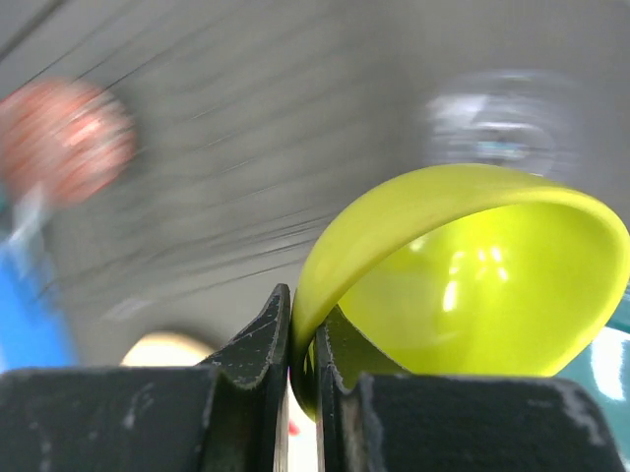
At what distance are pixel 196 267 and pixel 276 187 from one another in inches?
5.65

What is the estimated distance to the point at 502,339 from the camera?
16.5 centimetres

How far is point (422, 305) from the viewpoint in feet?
0.565

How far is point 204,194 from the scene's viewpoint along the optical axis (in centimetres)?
42.0

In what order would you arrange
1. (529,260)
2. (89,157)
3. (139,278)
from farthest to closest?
(139,278) → (89,157) → (529,260)

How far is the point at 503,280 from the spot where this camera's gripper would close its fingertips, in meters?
0.086

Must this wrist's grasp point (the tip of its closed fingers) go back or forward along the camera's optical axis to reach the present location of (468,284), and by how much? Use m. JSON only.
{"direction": "forward", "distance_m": 0.020}

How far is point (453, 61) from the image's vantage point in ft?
0.963

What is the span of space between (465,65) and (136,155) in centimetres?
36.6

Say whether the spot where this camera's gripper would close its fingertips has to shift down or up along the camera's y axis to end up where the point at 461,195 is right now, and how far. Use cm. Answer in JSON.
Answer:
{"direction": "up", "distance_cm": 3.1}

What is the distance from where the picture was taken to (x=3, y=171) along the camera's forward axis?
1.327 feet

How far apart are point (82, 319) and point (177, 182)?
287 millimetres

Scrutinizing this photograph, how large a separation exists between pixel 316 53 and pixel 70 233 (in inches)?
16.80

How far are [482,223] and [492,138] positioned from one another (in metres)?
0.164

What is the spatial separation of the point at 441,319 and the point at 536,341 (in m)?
0.039

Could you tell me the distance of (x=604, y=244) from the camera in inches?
5.00

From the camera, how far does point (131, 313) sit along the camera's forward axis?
50.7 cm

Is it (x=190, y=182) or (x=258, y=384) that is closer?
(x=258, y=384)

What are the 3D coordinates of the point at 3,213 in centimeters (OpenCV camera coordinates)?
(-48.9, -4.0, 59.8)

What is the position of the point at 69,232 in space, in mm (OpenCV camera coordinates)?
(-345, -9, 536)

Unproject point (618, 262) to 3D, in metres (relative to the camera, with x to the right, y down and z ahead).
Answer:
(0.102, 0.008, 0.128)

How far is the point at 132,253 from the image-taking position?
48.6 centimetres

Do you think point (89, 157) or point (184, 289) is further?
point (184, 289)

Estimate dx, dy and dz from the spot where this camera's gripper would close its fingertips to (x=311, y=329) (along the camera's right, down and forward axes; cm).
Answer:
(0.3, 0.3, -4.9)

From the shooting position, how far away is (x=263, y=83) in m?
0.367

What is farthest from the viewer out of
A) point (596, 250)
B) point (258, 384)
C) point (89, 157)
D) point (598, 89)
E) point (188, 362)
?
point (188, 362)

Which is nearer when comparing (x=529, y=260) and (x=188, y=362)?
(x=529, y=260)
